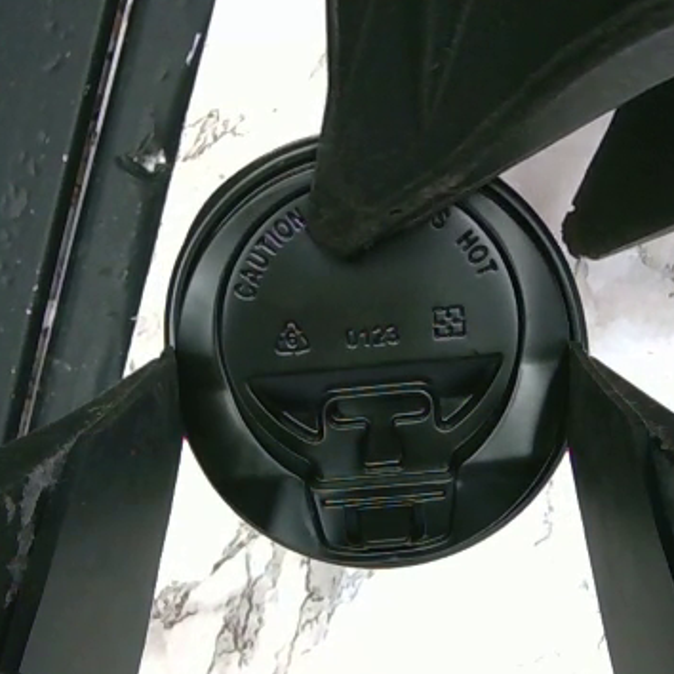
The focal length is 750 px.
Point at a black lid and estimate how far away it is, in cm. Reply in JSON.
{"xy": [374, 395], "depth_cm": 14.1}
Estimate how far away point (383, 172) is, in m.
0.119
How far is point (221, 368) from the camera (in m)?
0.141
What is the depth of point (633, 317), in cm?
26.4
